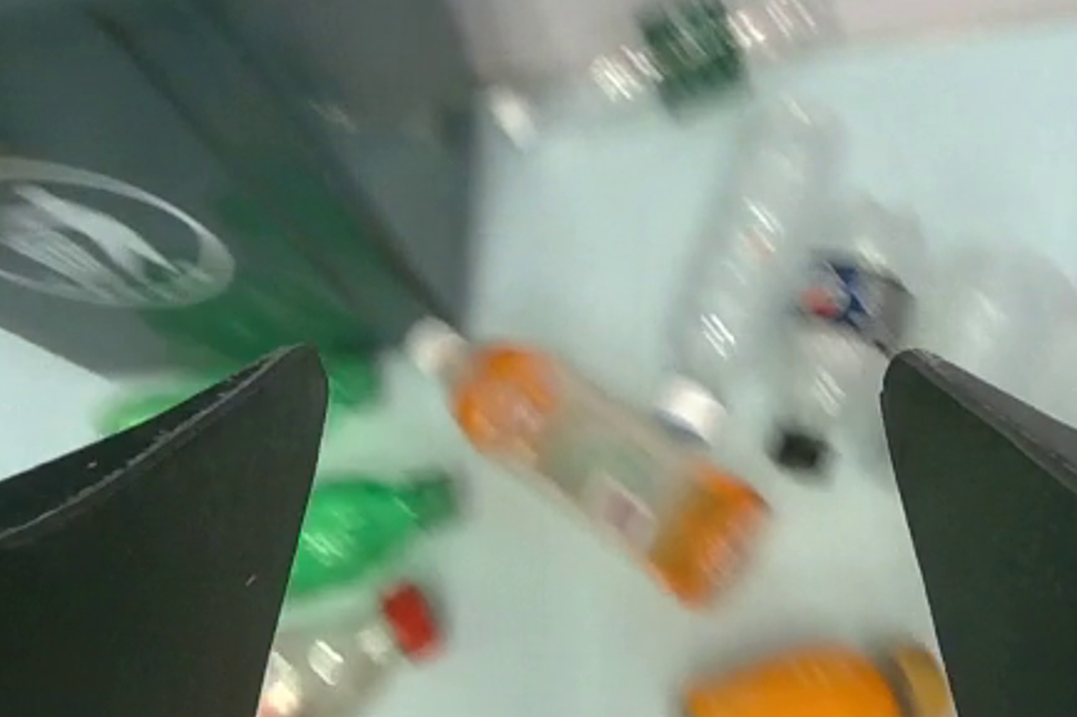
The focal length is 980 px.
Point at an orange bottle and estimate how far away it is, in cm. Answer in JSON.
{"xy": [682, 516], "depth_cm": 46.0}
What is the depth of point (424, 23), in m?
0.573
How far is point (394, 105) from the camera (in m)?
0.510
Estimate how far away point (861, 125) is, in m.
0.627
